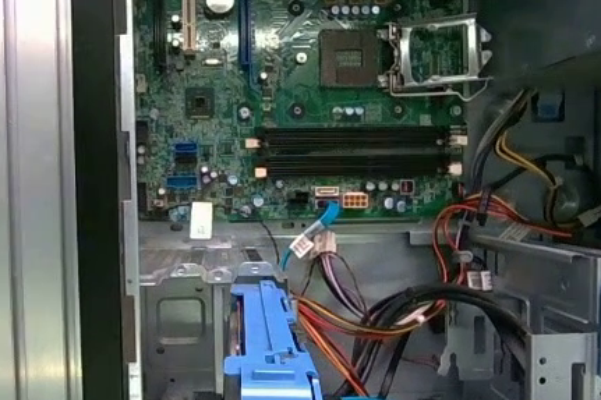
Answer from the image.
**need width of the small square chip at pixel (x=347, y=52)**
around 4.3 centimeters

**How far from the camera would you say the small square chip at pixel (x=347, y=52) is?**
around 40.4 centimeters

